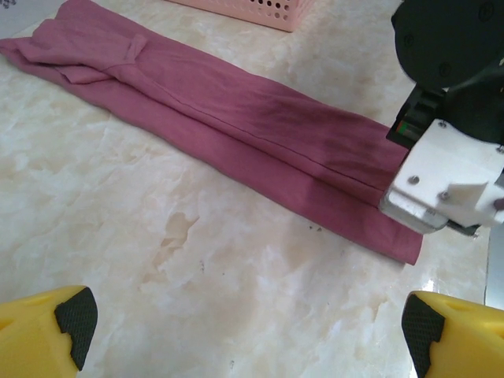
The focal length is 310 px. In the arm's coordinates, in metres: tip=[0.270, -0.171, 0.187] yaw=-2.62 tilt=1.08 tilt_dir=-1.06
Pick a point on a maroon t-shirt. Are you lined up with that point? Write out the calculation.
Maroon t-shirt: at (236, 118)
Going straight down, the gripper lands at: (245, 370)
Error right in the image ≈ -0.013 m
Error up in the image ≈ 0.264 m
Image right, in the arm's axes = (cos(yaw), sin(yaw)) = (cos(-2.62), sin(-2.62)) = (-0.867, -0.498)
Image up, in the arm's axes = (-sin(yaw), cos(yaw)) = (0.498, -0.867)
Move = error right · image right + error up · image up = -0.013 · (-0.867, -0.498) + 0.264 · (0.498, -0.867) = (0.143, -0.222) m
Target = tip + move = (0.270, -0.171) + (0.143, -0.222) = (0.413, -0.393) m
Distance to move = √(0.143² + (-0.222)²) = 0.264 m
Lined up (within 0.02 m)? 0.264 ≥ 0.02, so no
